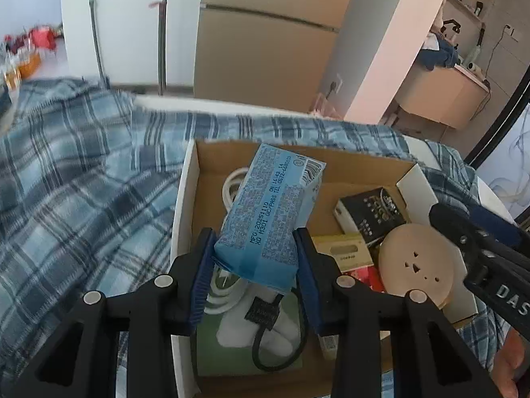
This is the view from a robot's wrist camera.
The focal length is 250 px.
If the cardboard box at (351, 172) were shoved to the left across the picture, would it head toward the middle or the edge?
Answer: the middle
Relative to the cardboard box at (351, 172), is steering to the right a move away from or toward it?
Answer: toward
